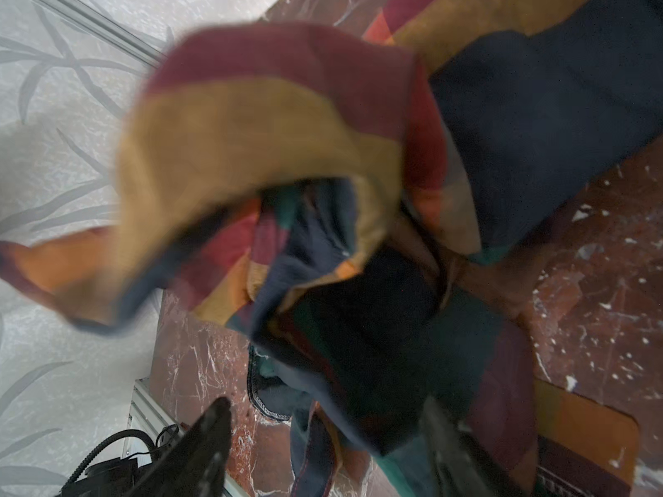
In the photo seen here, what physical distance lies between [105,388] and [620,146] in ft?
2.890

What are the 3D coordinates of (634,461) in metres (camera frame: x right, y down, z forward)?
(0.161, 0.105, 0.152)

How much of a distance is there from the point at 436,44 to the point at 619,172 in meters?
0.133

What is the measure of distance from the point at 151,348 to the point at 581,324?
81.2 cm

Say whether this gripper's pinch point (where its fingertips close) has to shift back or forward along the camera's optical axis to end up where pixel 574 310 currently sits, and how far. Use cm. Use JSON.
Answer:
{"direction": "forward", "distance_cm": 8.5}

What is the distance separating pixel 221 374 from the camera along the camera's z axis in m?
0.423

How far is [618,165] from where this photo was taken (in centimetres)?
17.7

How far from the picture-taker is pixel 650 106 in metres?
0.144

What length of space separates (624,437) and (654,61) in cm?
18.1

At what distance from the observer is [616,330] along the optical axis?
0.544 feet

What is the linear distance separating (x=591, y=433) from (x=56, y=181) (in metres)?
0.846

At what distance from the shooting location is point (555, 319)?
0.184 metres

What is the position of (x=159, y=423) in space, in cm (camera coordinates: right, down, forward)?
(-33.8, 32.1, 53.7)

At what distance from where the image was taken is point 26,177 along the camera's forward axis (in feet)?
1.724

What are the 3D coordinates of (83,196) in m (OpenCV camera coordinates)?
(-0.536, -0.106, 0.591)

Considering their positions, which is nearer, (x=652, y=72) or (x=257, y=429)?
(x=652, y=72)

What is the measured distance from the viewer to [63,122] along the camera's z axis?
1.855ft

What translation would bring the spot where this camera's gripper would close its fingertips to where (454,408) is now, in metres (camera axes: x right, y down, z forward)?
(0.071, 0.031, 0.060)

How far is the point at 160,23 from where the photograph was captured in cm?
59.8

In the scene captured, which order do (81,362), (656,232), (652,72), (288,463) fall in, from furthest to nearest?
(81,362), (288,463), (656,232), (652,72)

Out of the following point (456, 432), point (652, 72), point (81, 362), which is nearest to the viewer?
point (456, 432)

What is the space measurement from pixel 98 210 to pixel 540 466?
0.805 meters

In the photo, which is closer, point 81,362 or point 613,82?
point 613,82

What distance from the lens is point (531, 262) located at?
19.4cm

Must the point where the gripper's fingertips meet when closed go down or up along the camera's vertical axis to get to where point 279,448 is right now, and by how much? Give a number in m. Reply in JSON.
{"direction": "down", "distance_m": 0.167}

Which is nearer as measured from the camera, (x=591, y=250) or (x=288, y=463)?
(x=591, y=250)

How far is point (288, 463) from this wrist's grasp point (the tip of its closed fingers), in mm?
280
